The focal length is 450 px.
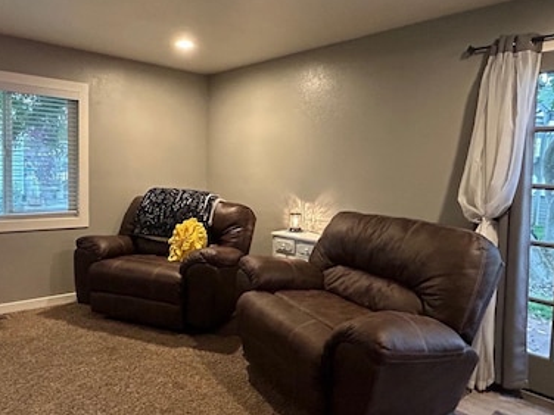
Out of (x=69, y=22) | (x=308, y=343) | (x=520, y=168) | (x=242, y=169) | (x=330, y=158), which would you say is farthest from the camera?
(x=242, y=169)

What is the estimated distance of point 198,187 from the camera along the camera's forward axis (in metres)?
5.06

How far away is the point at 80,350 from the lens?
302cm

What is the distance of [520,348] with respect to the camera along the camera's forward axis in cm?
276

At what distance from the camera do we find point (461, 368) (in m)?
2.20

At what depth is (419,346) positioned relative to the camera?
2.01 meters

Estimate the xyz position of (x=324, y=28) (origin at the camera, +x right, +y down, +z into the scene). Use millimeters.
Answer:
(352, -1354, 3402)

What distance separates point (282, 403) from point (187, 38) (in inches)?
112

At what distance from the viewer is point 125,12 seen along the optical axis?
119 inches

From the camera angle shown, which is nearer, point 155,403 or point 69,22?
point 155,403

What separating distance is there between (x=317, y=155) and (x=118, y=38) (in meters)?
1.95

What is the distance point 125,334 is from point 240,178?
2.04m

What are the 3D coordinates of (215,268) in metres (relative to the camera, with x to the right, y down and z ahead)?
(-0.47, 0.46, 3.38)

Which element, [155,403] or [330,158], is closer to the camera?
[155,403]

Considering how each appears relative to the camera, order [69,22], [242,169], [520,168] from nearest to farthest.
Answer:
[520,168] < [69,22] < [242,169]

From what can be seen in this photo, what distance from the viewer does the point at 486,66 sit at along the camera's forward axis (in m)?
2.84

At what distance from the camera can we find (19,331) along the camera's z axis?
3.31 metres

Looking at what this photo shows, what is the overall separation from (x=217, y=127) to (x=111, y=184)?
4.38 ft

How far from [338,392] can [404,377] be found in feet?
1.00

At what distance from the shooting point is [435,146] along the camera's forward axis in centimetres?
319

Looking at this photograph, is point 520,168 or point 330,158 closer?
point 520,168

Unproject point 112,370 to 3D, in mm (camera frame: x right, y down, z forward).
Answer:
(-1036, 1021, 2760)

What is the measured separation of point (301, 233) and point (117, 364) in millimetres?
1870
